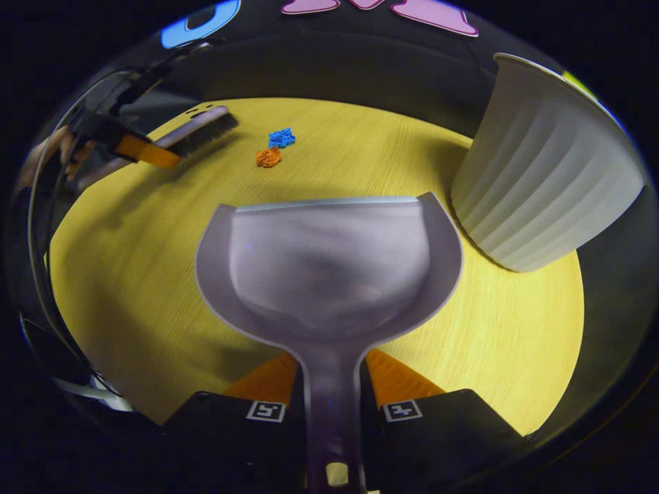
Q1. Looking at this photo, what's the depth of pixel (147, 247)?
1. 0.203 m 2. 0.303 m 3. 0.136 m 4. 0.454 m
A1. 1.

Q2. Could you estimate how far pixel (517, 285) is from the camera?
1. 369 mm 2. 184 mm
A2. 2.

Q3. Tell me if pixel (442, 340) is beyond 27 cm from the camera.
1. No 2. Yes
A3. 1.

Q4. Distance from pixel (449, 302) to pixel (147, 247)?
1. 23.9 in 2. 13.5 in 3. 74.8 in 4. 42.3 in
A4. 2.

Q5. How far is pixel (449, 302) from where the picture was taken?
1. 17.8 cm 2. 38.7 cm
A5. 1.

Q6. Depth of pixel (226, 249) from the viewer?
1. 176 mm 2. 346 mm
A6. 1.

